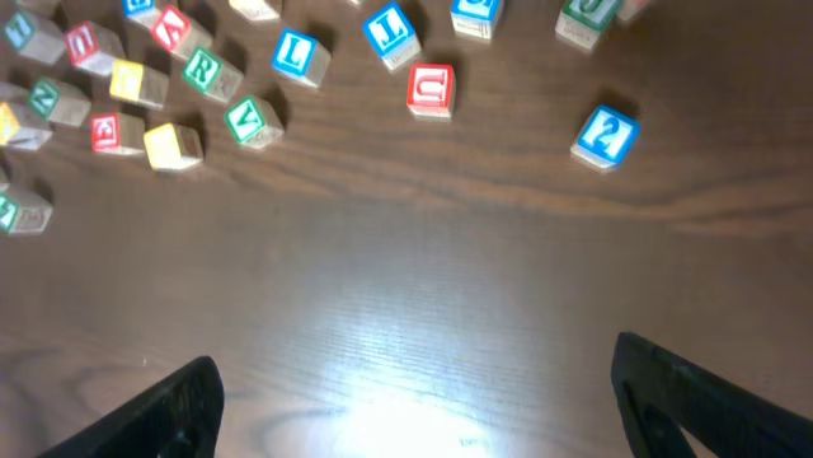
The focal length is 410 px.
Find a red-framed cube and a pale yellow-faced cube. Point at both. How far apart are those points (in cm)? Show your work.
Red-framed cube: pixel (430, 94), depth ≈ 29.0 cm
Pale yellow-faced cube: pixel (170, 140), depth ≈ 33.9 cm
Gap across the image ≈ 21.2 cm
Depth gap = 33.9 - 29.0 = 4.9 cm
Distance = √(gap across the image² + depth gap²) = √(21.2² + 4.9²) = 21.8 cm
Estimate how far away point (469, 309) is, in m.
0.320
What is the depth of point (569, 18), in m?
0.270
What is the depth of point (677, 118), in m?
0.283
